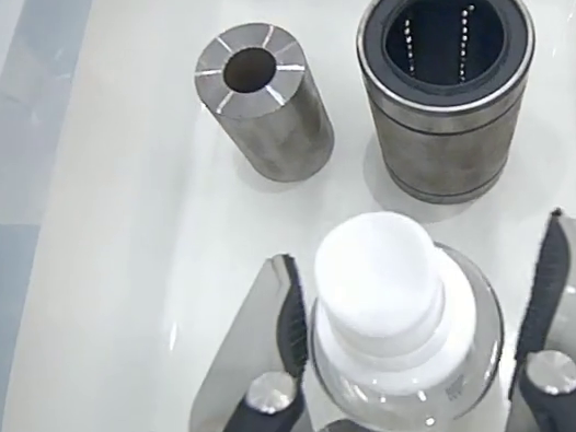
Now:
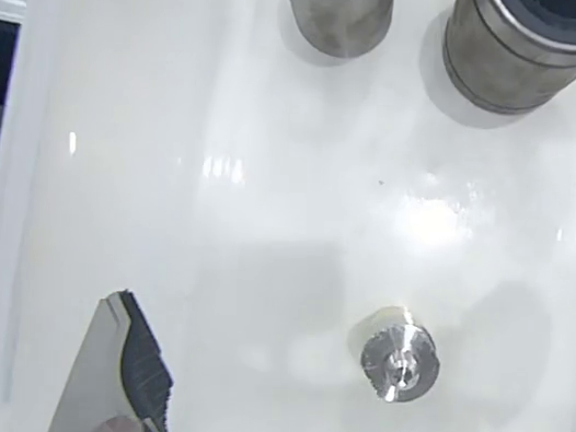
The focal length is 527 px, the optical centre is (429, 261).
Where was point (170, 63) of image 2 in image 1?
[132, 212]
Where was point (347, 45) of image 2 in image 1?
[289, 167]
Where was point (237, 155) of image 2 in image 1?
[200, 287]
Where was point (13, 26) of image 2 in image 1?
hidden
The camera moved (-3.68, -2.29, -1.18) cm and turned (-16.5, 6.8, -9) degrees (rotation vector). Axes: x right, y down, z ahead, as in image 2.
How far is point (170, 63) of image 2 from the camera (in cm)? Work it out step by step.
Match in image 1: (132, 212)
Lens distortion: small
Without the rotation = (132, 212) rotated by (16.5, -6.8, 9) degrees = (37, -23)
Disparity in x = 37 - 170 = -133 px
Pixels from centre = 37 - 429 = -392 px
Depth = (focal length * move right - pixels from centre * move ahead) / disparity = (527 * (-3.68) - (-392) * (-1.18)) / (-133) = (-1939.36 - 462.56) / (-133) = -2401.92 / (-133) = 18.1 cm
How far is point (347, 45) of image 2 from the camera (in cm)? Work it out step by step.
Match in image 1: (289, 167)
Lens distortion: small
Without the rotation = (289, 167) rotated by (16.5, -6.8, 9) degrees = (232, -41)
Disparity in x = 232 - 347 = -115 px
Pixels from centre = 232 - 429 = -197 px
Depth = (focal length * move right - pixels from centre * move ahead) / disparity = (527 * (-3.68) - (-197) * (-1.18)) / (-115) = (-1939.36 - 232.46) / (-115) = -2171.82 / (-115) = 18.9 cm
